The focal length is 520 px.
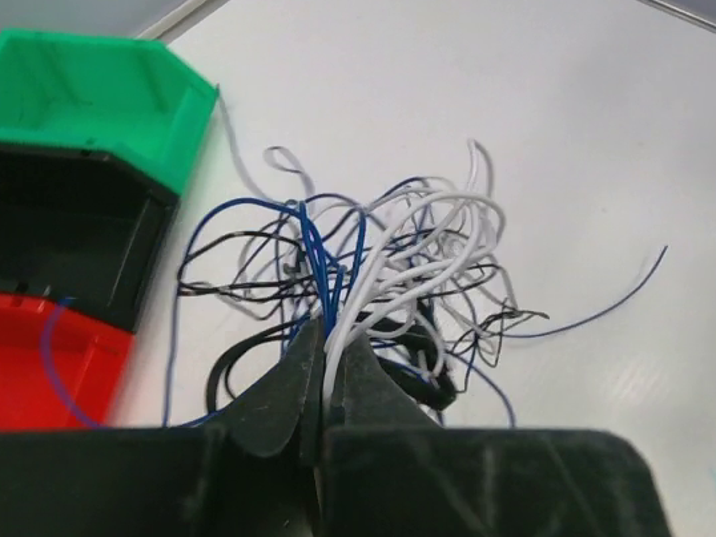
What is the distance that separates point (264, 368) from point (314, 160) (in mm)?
198

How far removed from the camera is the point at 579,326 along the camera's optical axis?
39.9 centimetres

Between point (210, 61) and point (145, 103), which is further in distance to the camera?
point (210, 61)

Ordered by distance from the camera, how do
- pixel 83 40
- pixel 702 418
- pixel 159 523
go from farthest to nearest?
pixel 83 40 → pixel 702 418 → pixel 159 523

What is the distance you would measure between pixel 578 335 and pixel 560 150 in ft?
0.601

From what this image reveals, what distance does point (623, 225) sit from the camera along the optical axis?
0.443m

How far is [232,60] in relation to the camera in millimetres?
540

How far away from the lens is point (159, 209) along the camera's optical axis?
0.408 metres

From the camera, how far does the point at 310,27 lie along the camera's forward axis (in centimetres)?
56.4

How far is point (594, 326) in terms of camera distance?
0.399 metres

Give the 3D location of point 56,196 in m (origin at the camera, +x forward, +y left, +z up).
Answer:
(0.427, 0.249, 0.060)

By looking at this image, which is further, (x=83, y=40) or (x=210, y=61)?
(x=210, y=61)

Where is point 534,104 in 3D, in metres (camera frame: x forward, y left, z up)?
(0.509, -0.173, 0.161)

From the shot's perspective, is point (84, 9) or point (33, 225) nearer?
point (33, 225)

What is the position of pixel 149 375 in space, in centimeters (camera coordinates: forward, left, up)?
(38.1, 15.4, -7.9)

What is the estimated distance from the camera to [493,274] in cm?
42.1

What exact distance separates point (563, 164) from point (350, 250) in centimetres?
21.4

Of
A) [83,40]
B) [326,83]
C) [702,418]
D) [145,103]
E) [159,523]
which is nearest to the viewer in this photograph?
[159,523]

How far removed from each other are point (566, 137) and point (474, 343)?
232 millimetres

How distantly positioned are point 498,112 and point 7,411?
1.580 feet

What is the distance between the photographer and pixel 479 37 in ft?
1.822

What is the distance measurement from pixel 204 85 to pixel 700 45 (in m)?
0.514

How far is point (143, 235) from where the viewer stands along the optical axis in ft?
1.284
